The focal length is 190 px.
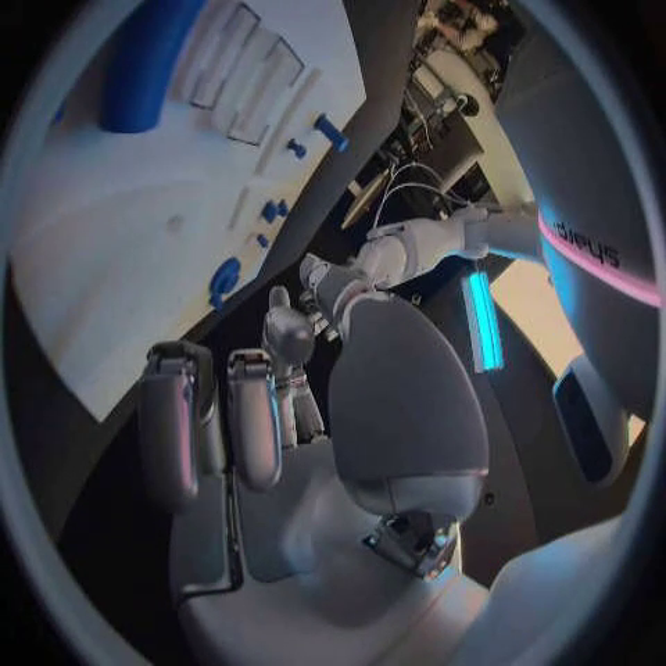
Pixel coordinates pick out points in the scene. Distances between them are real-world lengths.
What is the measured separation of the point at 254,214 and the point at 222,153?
0.114 m

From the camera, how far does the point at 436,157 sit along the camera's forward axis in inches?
42.26

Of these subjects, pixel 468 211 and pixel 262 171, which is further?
pixel 468 211

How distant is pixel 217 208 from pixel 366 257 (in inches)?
10.27

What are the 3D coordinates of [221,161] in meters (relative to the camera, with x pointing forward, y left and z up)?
(0.115, 0.089, 0.115)

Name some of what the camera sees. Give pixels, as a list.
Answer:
- board [125,278]

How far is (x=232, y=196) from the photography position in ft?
0.525

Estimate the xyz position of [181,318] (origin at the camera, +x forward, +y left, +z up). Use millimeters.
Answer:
(217, 210, 16)

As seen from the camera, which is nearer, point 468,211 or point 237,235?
point 237,235

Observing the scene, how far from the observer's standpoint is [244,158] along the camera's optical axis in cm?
13.6

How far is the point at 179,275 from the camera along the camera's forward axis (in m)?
0.160

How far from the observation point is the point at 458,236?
39.7cm

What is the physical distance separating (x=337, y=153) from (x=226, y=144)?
28.3 cm

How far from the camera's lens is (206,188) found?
12.0 cm

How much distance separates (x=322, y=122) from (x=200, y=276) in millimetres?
216

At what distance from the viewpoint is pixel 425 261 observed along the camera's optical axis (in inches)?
14.88

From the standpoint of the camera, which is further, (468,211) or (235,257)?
(468,211)

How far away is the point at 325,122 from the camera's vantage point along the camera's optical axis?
0.168 metres
